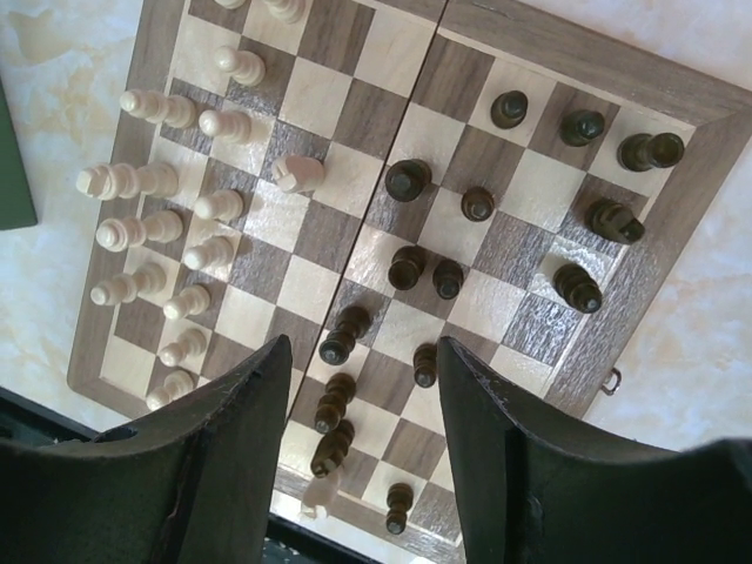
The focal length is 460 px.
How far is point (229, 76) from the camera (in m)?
0.227
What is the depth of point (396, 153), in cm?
22.1
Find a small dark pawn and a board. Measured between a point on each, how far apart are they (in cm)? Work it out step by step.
Small dark pawn: at (576, 287), depth ≈ 19.1 cm
Board: at (374, 85), depth ≈ 21.6 cm
Offset in the image plane ≈ 12.7 cm
Depth offset = 21.6 − 19.1 = 2.5 cm
Straight-line distance = √(offset in the image plane² + depth offset²) = √(12.7² + 2.5²) = 12.9 cm
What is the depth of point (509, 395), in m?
0.096
